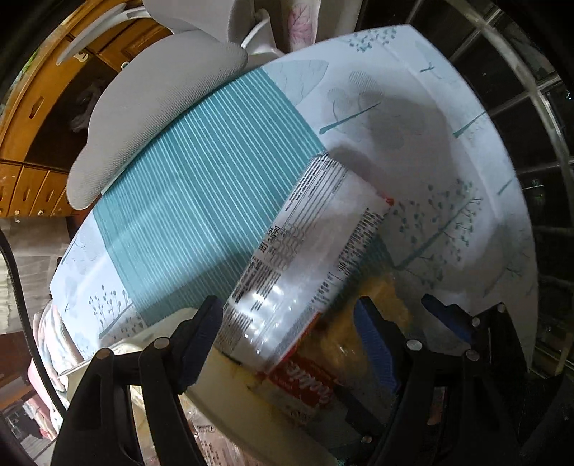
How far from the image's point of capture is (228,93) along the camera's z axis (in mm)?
159

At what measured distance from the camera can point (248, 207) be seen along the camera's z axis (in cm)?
16.6

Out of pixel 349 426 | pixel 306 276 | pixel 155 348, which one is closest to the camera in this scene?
pixel 155 348

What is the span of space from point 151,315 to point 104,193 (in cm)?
13.8

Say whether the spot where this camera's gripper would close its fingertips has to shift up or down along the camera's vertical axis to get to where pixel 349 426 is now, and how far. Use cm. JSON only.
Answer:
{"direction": "down", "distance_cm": 16.7}

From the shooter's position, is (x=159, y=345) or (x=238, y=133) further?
(x=238, y=133)

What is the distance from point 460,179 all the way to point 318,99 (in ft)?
0.49

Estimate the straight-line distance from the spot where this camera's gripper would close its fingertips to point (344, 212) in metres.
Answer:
0.07

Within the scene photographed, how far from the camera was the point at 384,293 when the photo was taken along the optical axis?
146 millimetres

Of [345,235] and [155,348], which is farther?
[345,235]

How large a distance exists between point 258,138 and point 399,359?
171 millimetres

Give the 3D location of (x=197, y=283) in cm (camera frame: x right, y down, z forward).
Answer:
(-7.5, 3.3, 17.3)

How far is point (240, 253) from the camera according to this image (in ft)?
0.56

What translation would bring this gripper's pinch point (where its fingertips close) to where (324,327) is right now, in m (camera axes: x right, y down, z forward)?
(0.030, 0.030, 0.030)

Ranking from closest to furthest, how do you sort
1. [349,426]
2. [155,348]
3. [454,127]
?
[155,348] → [454,127] → [349,426]

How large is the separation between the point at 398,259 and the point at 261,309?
0.377 feet

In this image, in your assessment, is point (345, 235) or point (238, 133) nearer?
point (345, 235)

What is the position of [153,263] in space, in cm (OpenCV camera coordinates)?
(-12.1, 1.8, 17.4)

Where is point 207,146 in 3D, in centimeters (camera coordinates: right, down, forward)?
(-6.6, -8.1, 16.4)

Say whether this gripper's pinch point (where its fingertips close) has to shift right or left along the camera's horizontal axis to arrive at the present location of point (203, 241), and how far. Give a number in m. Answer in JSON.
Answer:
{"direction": "left", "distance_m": 0.066}

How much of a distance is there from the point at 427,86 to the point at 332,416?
0.35 metres

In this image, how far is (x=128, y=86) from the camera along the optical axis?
0.14 m

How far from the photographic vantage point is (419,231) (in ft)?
0.53

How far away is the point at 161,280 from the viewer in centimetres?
17.5

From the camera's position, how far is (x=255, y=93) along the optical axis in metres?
0.16

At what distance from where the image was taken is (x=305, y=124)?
0.16 meters
